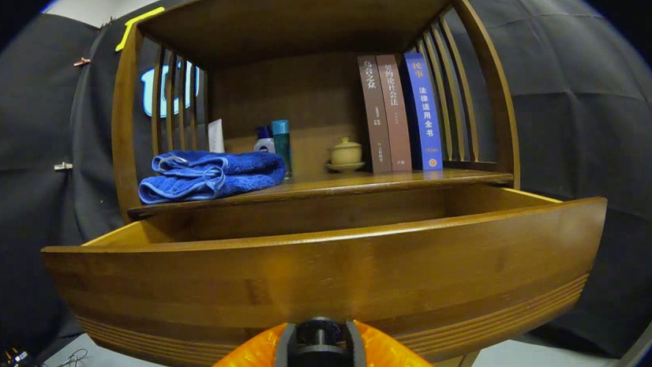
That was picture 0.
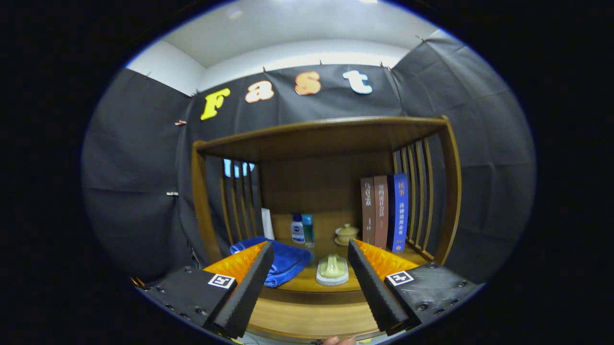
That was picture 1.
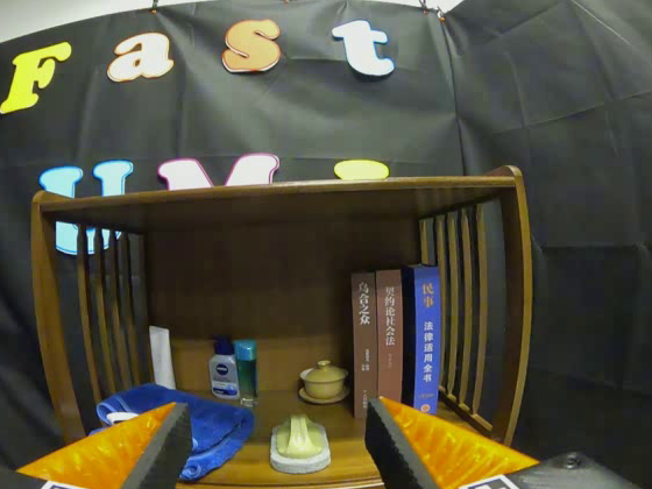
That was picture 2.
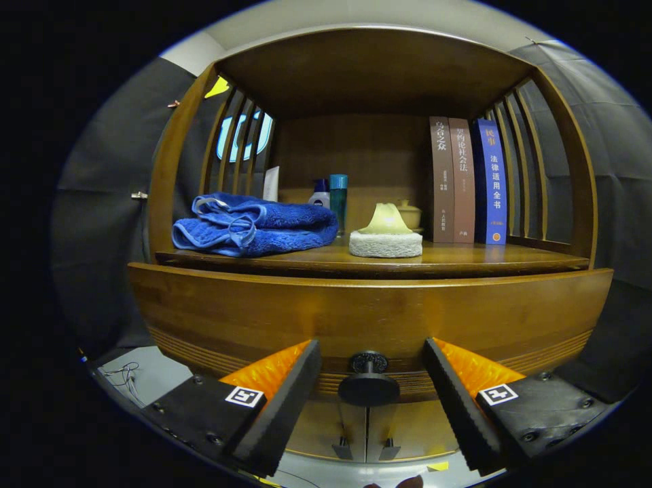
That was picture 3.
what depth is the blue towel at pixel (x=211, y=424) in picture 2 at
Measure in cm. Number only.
42.6
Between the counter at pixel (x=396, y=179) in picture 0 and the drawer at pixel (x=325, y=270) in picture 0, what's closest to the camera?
drawer
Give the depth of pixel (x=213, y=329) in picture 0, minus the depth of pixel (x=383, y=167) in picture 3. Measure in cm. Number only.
-35.4
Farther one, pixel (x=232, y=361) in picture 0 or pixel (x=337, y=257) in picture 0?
pixel (x=337, y=257) in picture 0
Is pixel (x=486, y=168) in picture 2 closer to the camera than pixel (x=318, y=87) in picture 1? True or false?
false
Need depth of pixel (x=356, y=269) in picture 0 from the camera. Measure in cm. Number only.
13.1
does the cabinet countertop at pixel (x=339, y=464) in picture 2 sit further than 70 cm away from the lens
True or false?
false
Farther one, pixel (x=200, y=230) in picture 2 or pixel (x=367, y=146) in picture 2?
pixel (x=367, y=146) in picture 2
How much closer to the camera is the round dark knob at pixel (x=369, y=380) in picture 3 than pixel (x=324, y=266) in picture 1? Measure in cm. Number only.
22.4
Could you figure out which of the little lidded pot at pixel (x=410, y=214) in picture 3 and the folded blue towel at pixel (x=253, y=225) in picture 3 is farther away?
little lidded pot
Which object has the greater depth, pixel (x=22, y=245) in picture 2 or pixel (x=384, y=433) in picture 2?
pixel (x=22, y=245) in picture 2
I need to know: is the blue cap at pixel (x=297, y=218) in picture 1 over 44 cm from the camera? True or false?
true
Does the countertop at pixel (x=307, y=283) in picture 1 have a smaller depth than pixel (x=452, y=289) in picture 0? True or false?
false
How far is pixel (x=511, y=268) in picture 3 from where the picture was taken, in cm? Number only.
13.9
